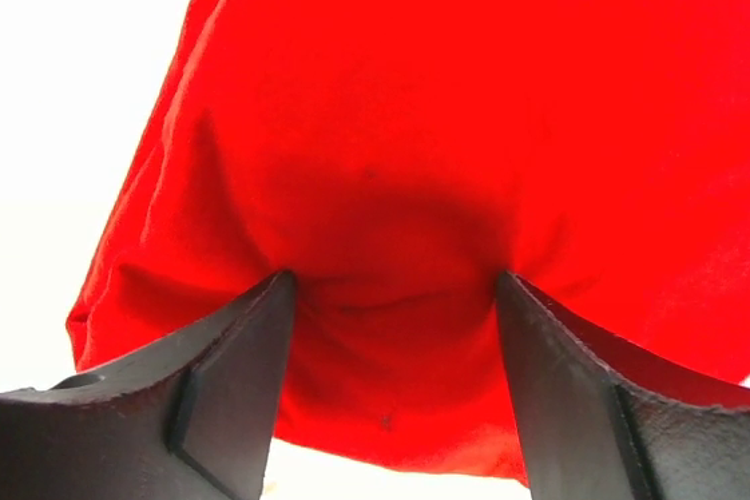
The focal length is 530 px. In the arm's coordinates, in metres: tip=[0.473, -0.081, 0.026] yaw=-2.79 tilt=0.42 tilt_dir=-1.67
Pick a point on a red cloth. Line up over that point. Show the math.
Red cloth: pixel (435, 90)
Spot straight below the gripper: (392, 281)
Offset right in the image ≈ 0.008 m
Offset up in the image ≈ 0.057 m
Image right, in the arm's axes = (cos(yaw), sin(yaw)) = (cos(-2.79), sin(-2.79)) = (-0.939, -0.344)
Image up, in the arm's axes = (-sin(yaw), cos(yaw)) = (0.344, -0.939)
Move = offset right * image right + offset up * image up = 0.008 * (-0.939, -0.344) + 0.057 * (0.344, -0.939) = (0.012, -0.056) m
Target = tip + move = (0.473, -0.081) + (0.012, -0.056) = (0.485, -0.137) m
Distance to move = sqrt(0.012^2 + (-0.056)^2) = 0.057 m
Lined up already (within 0.02 m)? 0.057 >= 0.02, so no
